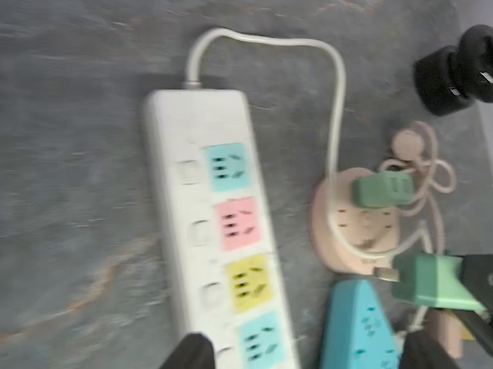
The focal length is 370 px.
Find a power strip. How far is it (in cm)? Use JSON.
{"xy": [227, 291], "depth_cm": 26.5}
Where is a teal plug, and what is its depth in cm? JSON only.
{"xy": [383, 190], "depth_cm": 33.9}
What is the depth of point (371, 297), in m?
0.35
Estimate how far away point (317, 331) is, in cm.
33.7
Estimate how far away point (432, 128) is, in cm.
54.0
